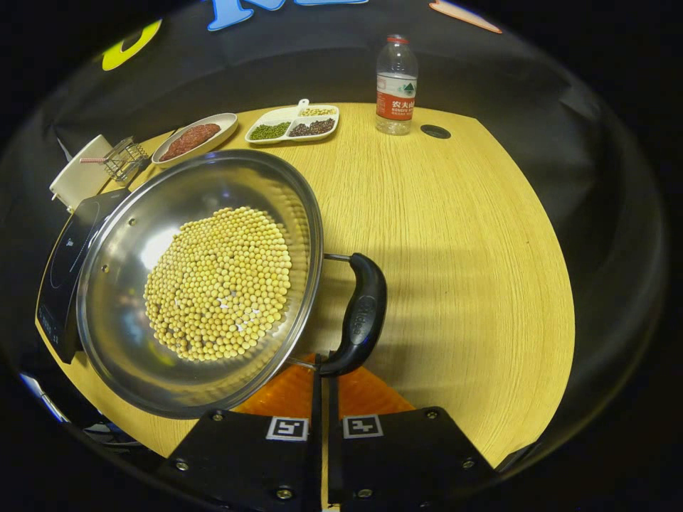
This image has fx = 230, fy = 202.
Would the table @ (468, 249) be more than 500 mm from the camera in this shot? no
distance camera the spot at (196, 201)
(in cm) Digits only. 22.3
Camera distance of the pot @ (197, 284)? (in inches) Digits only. 7.4
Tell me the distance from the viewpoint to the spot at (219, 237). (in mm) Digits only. 214
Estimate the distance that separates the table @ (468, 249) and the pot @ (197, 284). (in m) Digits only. 0.279
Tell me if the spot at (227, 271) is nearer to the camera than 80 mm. no
